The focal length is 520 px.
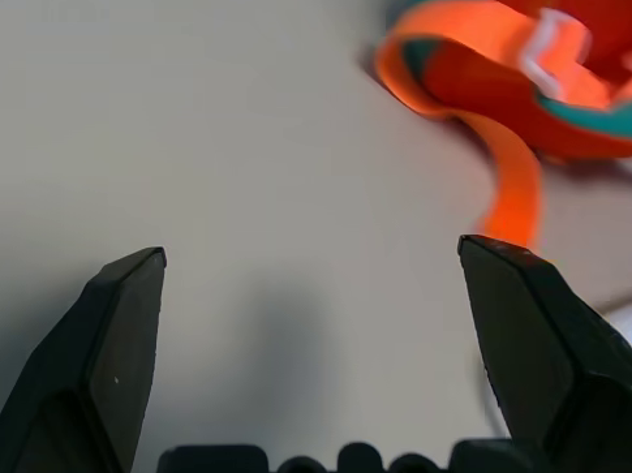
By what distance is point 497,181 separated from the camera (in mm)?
305

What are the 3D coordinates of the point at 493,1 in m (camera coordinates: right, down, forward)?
(0.080, -0.106, 0.239)

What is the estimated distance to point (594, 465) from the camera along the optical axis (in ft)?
0.254

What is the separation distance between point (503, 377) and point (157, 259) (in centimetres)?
7.8

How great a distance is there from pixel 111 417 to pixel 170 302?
0.085m

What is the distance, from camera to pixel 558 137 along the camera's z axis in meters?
0.272

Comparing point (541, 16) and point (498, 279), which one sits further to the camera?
point (541, 16)

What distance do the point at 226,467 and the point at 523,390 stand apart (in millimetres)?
56

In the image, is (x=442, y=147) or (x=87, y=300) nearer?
(x=87, y=300)

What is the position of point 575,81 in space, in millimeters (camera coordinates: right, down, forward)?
(117, -70, 242)

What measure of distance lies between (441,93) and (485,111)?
2.5 cm

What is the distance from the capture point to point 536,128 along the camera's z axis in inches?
10.68

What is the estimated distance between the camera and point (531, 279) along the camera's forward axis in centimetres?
9.6

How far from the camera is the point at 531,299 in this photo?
0.302ft

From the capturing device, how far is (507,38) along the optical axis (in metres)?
0.237

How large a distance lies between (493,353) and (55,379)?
81mm

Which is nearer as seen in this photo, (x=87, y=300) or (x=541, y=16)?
(x=87, y=300)

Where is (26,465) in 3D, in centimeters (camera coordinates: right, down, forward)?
(-3.8, 3.0, 6.4)

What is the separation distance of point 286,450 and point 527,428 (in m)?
0.093

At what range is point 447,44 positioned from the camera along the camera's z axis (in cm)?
25.7

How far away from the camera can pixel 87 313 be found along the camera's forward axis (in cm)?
8.7
